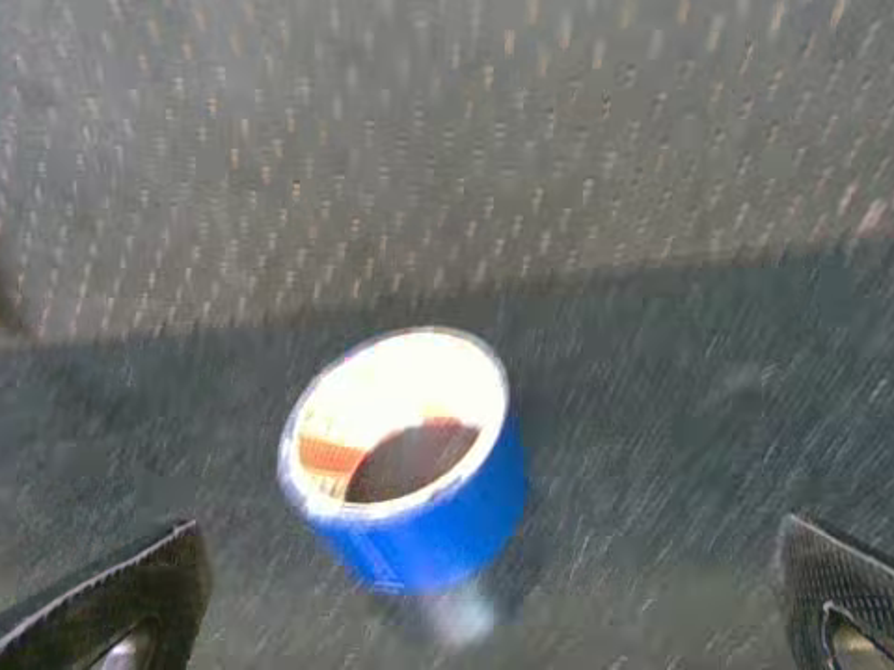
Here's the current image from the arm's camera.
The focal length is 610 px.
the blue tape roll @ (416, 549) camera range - 7.7 inches
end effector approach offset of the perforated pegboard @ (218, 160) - 10.2 inches
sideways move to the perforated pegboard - 6.0 inches to the left
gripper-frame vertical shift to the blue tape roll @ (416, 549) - 3.1 inches down
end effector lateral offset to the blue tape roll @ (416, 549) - 1.0 inches to the left
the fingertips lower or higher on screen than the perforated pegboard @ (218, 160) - lower
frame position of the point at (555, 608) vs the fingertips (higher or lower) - lower
